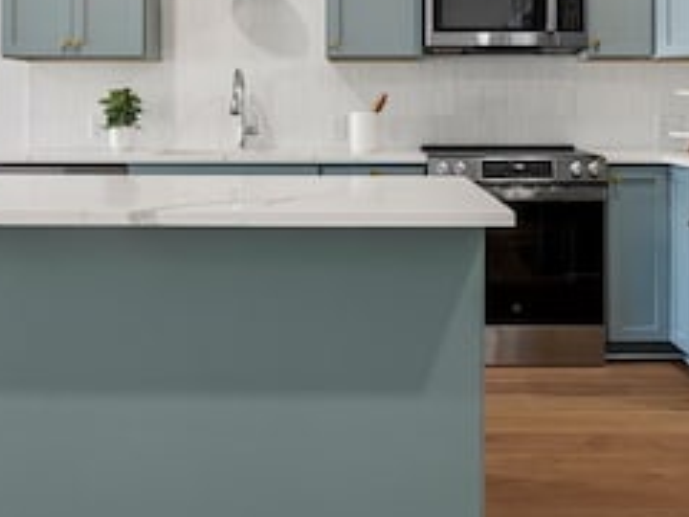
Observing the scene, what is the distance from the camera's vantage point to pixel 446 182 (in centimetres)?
274

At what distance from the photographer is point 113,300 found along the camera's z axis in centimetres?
234

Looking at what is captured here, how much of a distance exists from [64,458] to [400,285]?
32.8 inches

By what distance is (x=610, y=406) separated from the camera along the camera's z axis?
3870mm

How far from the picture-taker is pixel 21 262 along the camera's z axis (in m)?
2.33

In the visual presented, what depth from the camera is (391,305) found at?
91.2 inches

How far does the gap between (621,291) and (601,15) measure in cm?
125

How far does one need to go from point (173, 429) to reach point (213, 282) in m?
0.34

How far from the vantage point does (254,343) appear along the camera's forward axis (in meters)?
2.34

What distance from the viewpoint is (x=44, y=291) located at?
2.34 meters

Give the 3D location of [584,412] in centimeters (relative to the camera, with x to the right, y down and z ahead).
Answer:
(86, 54, 380)

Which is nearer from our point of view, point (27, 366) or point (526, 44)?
point (27, 366)

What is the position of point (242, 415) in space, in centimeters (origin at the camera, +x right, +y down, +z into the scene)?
(-22, 34, 236)

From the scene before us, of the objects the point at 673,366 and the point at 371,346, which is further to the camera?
the point at 673,366

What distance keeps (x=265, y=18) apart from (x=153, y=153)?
929 millimetres

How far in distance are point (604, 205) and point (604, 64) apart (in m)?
0.95

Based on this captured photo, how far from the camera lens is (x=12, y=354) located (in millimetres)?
2357

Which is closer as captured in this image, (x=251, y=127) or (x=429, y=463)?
(x=429, y=463)

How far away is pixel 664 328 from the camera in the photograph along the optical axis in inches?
177

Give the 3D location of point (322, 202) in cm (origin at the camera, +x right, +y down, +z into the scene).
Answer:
(-4, -12, 217)

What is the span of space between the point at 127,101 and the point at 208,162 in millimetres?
677
